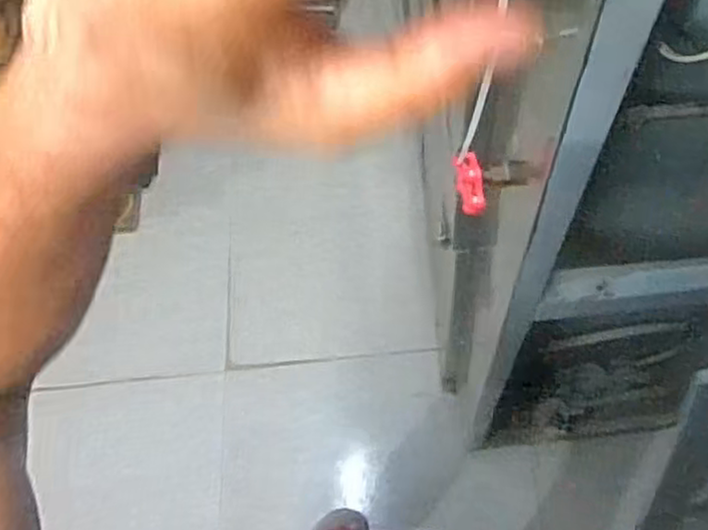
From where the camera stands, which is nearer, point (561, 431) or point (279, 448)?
point (561, 431)

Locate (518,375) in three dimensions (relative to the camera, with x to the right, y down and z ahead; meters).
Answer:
(0.293, 0.196, 1.293)

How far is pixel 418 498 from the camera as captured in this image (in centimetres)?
144.0

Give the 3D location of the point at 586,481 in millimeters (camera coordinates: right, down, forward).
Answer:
(418, 388, 1303)

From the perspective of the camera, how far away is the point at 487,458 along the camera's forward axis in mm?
1338

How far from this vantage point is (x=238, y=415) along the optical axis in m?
1.508

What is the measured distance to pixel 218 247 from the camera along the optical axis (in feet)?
5.523

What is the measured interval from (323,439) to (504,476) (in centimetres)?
40.4

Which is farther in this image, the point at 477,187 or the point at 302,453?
the point at 302,453

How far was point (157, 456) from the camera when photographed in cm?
147.6

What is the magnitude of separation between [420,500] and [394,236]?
0.551 metres

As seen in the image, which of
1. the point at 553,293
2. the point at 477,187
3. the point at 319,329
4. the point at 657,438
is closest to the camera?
the point at 477,187

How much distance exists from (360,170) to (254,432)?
582 millimetres

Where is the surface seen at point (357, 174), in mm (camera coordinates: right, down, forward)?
(8, -204, 1624)

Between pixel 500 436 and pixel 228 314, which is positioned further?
pixel 228 314

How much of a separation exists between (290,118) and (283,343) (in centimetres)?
150.3

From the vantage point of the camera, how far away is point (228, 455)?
1.483 metres

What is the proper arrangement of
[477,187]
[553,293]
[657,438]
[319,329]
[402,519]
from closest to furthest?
[477,187], [553,293], [657,438], [402,519], [319,329]

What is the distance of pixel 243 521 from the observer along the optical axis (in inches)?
57.02

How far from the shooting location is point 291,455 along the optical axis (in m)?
1.531

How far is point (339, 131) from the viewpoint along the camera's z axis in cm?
17.6

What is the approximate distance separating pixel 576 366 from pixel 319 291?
0.614 m

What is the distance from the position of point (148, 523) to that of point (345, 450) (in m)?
0.379
